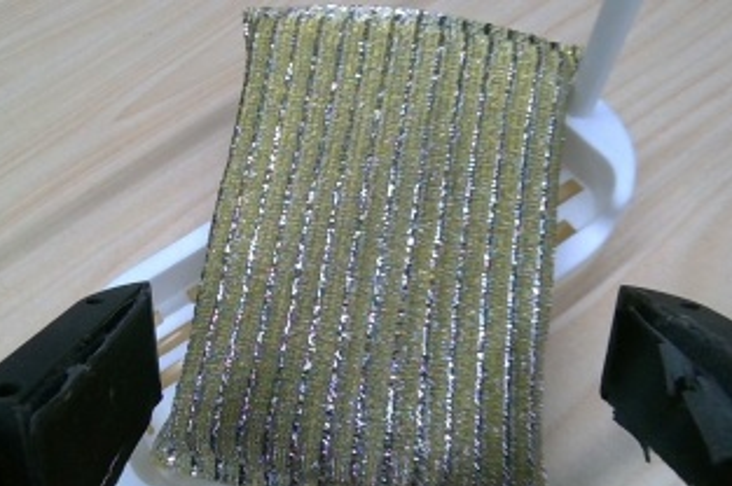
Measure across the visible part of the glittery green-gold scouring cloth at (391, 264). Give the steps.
Physical size ≈ 8.3 cm
Edges: (209, 252), (549, 275)
Apparent size = √((549 - 209)² + (275 - 252)²) = 341 px
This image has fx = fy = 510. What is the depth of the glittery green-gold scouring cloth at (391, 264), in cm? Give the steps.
Distance = focal length × physical size / apparent size = 510 × 8.3 / 341 = 12.4 cm
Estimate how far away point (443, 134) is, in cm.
12.7
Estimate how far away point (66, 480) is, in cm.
6.6
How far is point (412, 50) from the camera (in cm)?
13.1
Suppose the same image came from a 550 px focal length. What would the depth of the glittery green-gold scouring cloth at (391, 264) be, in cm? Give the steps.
Distance = focal length × physical size / apparent size = 550 × 8.3 / 341 = 13.4 cm
